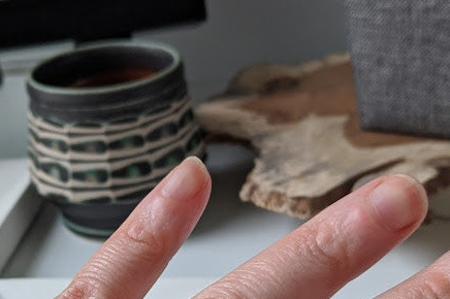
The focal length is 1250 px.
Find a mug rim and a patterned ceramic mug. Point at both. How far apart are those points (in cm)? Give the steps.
Mug rim: pixel (105, 86), depth ≈ 62.6 cm
Patterned ceramic mug: pixel (108, 128), depth ≈ 58.0 cm
Gap in the image plane ≈ 2.8 cm
Depth gap = 62.6 - 58.0 = 4.6 cm
Total distance = sqrt(gap in the image plane^2 + depth gap^2) = sqrt(2.8^2 + 4.6^2) = 5.4 cm
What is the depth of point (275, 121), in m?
0.641
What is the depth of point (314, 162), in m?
0.581
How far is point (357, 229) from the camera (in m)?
0.406
